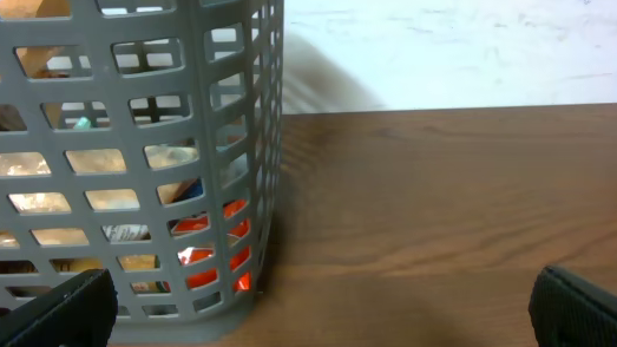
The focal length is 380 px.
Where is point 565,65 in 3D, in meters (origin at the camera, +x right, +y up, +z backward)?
(0.405, 0.170, -0.576)

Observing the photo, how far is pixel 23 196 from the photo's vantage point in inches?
7.72

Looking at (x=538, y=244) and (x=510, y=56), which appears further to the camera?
(x=510, y=56)

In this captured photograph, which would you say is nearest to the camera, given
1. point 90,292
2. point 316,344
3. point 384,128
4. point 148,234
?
point 90,292

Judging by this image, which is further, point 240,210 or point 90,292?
point 240,210

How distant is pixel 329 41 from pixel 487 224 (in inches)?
13.68

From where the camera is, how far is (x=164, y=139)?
0.560 ft

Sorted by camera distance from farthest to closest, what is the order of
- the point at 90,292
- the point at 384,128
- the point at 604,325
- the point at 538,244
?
1. the point at 384,128
2. the point at 538,244
3. the point at 90,292
4. the point at 604,325

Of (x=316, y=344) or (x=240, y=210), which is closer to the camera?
(x=240, y=210)

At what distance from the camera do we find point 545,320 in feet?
0.27

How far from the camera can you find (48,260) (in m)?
0.21

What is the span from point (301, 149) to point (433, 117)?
223 mm

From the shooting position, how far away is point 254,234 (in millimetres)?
251

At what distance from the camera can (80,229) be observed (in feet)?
0.68

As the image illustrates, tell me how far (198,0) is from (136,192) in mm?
92

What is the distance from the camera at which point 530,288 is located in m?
0.30

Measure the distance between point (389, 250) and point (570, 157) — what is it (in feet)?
0.98

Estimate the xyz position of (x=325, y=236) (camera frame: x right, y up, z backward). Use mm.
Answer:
(16, -60, -370)

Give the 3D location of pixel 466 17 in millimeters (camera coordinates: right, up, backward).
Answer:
(232, 229, -542)

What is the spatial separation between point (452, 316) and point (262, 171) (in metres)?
0.18

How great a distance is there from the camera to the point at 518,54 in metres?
0.57

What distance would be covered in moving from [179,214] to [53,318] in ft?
0.41

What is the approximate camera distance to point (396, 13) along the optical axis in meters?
0.54
